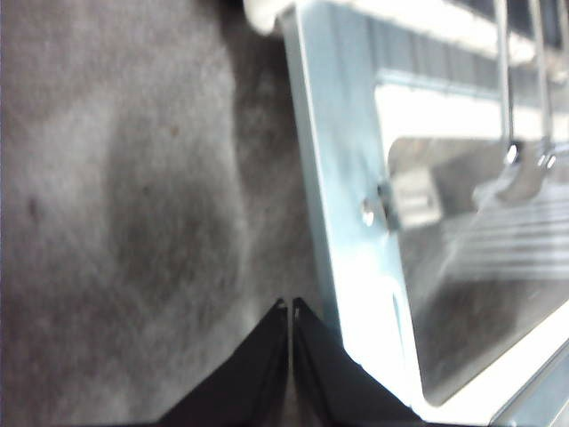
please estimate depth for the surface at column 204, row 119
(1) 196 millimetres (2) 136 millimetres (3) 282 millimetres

(2) 136 millimetres

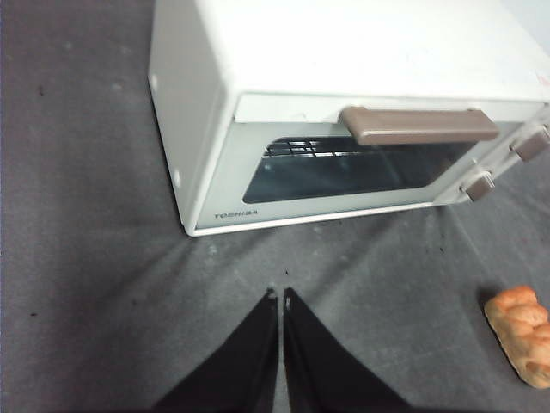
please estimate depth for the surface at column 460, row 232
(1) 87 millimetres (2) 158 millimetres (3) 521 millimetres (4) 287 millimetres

(3) 521 millimetres

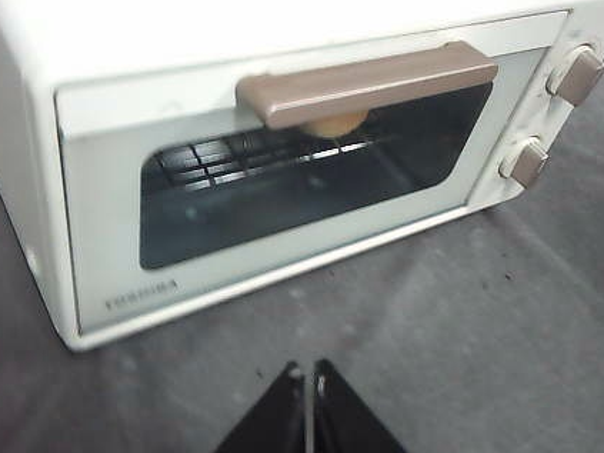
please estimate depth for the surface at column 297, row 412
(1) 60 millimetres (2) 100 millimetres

(2) 100 millimetres

